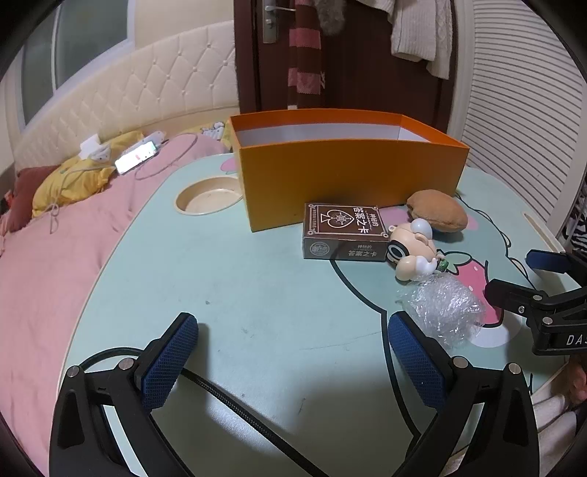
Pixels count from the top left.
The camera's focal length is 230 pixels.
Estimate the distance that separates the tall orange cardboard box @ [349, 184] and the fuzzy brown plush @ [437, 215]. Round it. 7 cm
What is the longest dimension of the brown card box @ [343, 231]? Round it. 5 cm
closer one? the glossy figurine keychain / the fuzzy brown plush the glossy figurine keychain
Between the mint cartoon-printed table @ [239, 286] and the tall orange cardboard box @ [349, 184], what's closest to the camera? the mint cartoon-printed table
